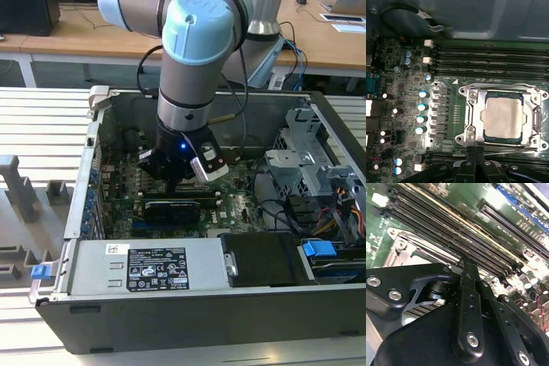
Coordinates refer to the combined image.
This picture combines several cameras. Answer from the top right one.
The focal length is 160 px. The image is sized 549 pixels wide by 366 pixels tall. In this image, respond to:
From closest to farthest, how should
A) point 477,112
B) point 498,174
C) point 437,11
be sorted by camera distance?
point 498,174
point 437,11
point 477,112

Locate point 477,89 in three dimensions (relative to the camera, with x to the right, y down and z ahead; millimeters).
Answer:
(23, -2, 176)

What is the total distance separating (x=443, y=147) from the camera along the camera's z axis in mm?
175

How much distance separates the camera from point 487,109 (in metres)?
0.169

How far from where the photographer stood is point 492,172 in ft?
0.328

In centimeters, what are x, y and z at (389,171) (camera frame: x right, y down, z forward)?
(-7.8, 9.1, 17.8)

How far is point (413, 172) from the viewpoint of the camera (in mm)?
169

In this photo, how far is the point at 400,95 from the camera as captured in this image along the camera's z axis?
0.188 meters

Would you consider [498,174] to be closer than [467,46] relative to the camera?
Yes

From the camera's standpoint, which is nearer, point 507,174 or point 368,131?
point 507,174

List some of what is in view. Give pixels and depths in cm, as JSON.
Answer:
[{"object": "cpu cover", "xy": [477, 100], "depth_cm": 17.2}]

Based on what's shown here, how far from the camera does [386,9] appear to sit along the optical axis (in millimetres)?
136

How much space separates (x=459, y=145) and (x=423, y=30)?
137 millimetres

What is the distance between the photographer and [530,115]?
0.536 ft

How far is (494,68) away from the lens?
179 mm

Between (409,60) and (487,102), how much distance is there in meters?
0.102

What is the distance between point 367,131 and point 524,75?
183 mm

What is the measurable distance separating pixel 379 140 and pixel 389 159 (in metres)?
0.025
